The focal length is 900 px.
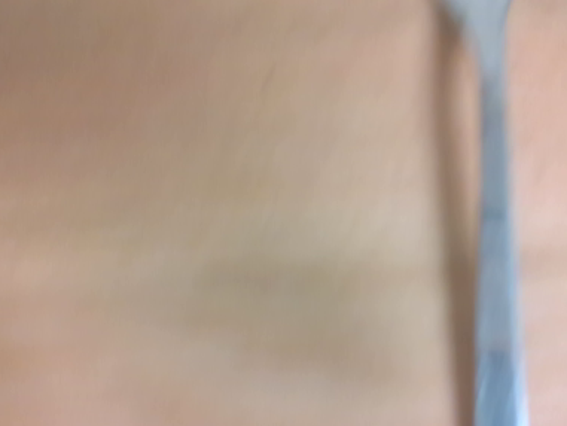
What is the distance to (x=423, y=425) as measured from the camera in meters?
0.214

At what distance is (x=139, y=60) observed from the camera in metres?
0.219

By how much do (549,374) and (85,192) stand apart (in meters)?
0.119

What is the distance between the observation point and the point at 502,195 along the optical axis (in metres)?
0.218

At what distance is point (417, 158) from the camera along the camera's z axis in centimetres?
21.8

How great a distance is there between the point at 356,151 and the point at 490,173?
0.032 metres

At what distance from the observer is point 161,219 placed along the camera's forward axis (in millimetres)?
216

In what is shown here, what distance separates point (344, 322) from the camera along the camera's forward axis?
0.706 ft

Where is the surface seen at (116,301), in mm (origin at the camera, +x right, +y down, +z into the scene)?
(-40, 21, 215)

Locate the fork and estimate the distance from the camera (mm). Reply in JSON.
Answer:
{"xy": [493, 273], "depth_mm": 216}

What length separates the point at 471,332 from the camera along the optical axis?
215mm

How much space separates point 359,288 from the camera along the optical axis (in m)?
0.216

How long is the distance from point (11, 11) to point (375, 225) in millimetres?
102

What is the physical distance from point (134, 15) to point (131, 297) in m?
0.068

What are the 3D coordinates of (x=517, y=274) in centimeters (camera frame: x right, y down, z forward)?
(5.6, 1.5, 21.6)
